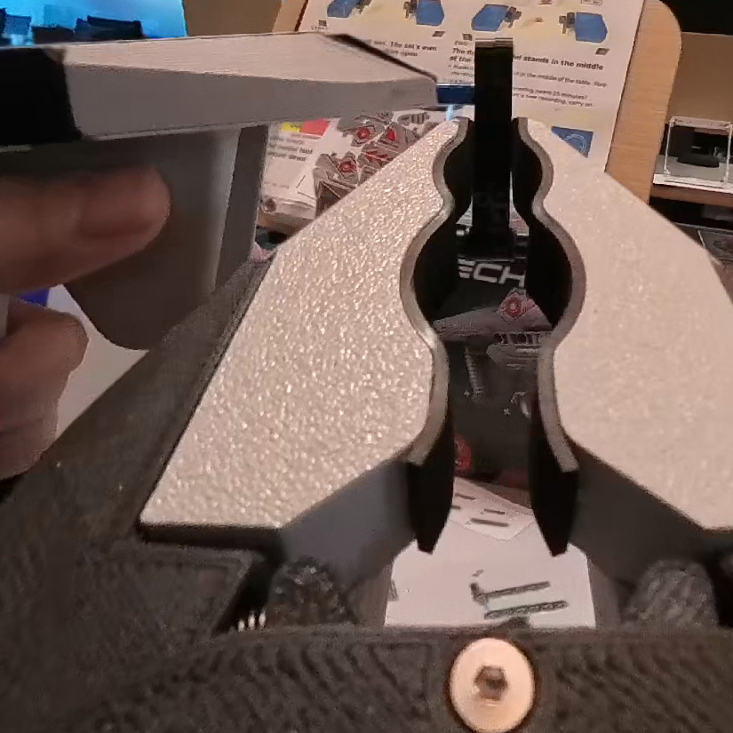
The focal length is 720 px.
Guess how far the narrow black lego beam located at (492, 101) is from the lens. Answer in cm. 12.9
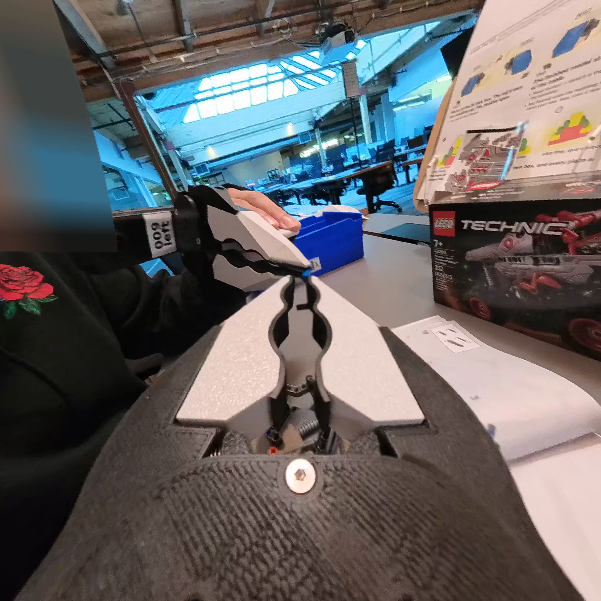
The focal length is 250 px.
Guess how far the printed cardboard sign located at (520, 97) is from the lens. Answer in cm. 33.8
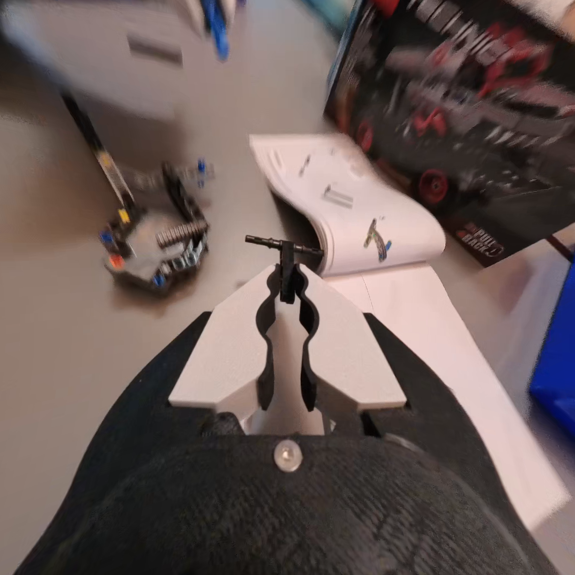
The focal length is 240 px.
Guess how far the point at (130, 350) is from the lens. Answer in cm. 15.0
